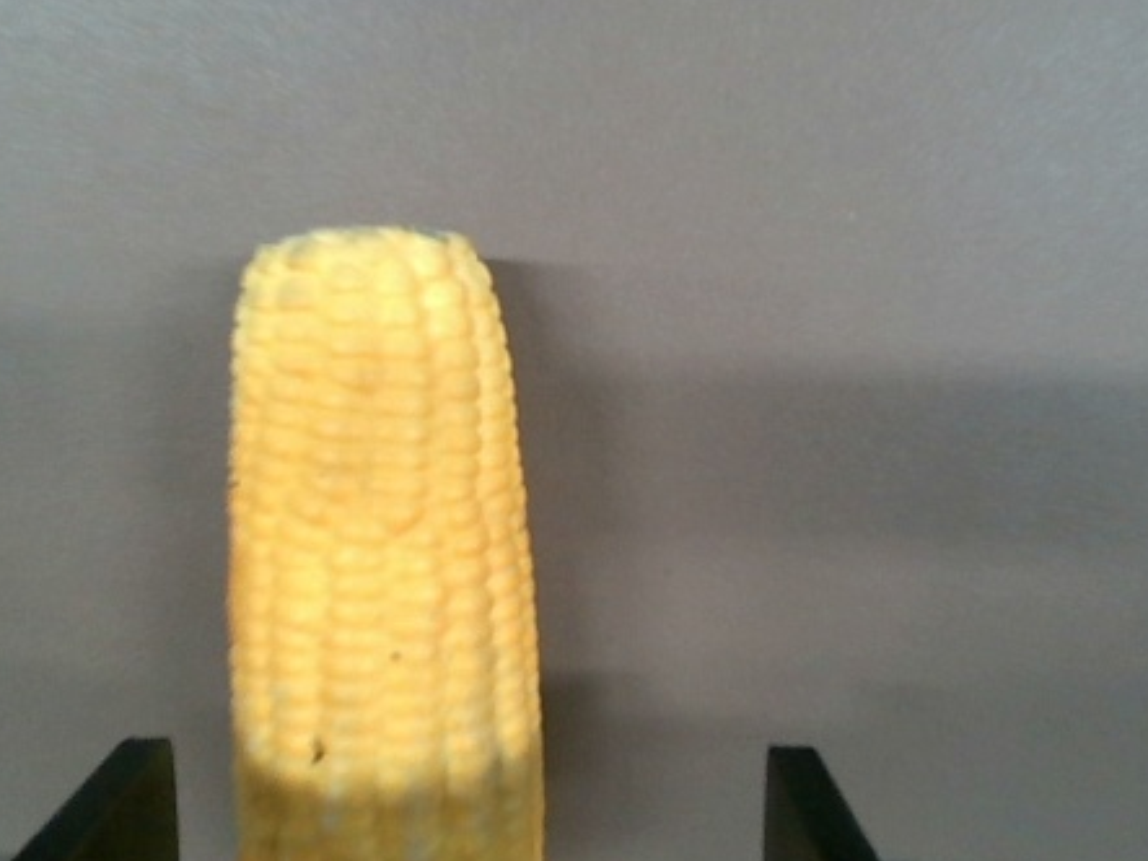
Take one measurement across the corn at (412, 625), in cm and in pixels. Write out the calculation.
Actual size: about 4.3 cm
Opposite edges: (232, 633), (532, 621)
Size in pixels = sqrt((532 - 232)^2 + (633 - 621)^2) = 300 px
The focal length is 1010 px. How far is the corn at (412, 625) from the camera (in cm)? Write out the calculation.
Distance from the camera = focal length * actual size / size in pixels = 1010 * 4.3 / 300 = 14.5 cm
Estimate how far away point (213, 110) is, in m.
0.163
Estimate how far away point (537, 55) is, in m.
0.162
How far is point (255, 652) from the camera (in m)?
0.140
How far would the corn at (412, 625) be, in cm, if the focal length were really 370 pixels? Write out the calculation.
Distance from the camera = focal length * actual size / size in pixels = 370 * 4.3 / 300 = 5.3 cm
